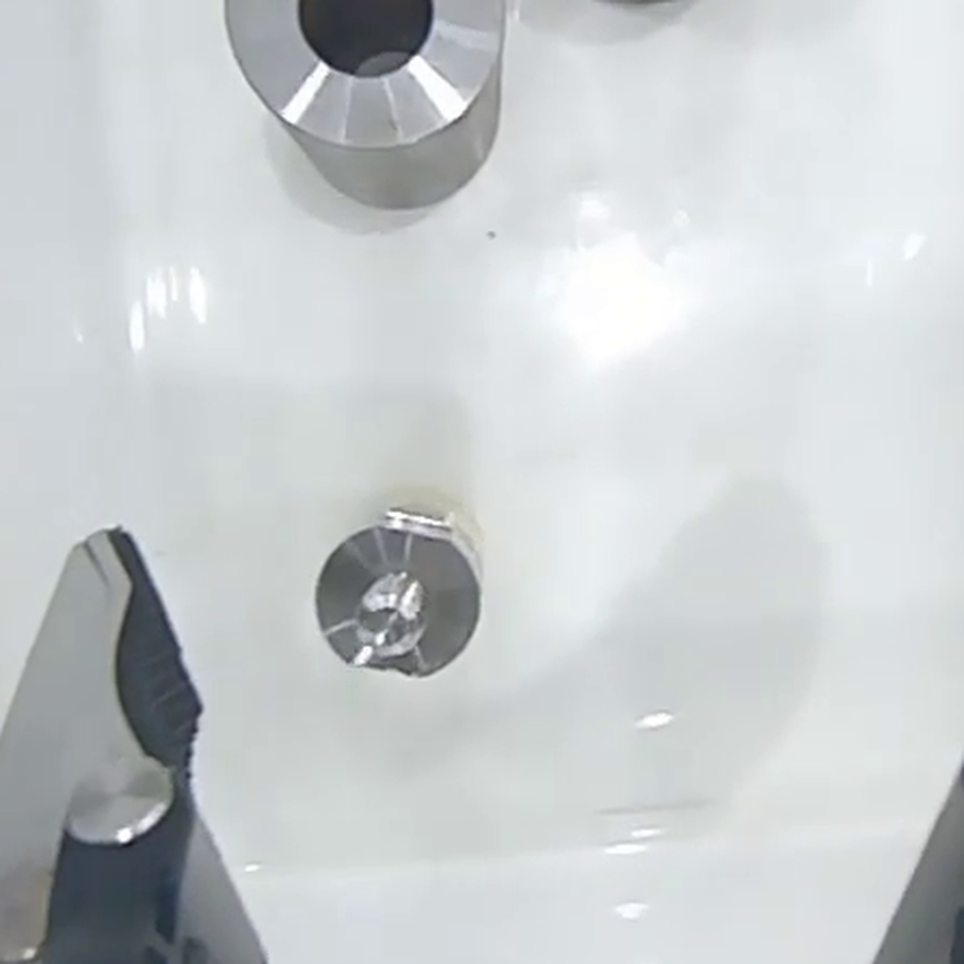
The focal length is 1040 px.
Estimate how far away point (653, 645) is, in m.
0.21
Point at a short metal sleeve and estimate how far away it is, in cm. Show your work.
Location: (366, 39)
Edges: (230, 36), (502, 36)
Apparent size = 502 − 230 = 272 px
True size ≈ 3.7 cm
Distance = focal length × true size / apparent size = 1040 × 3.7 / 272 = 14.1 cm
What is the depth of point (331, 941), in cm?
20.6
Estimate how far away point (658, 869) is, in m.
0.21
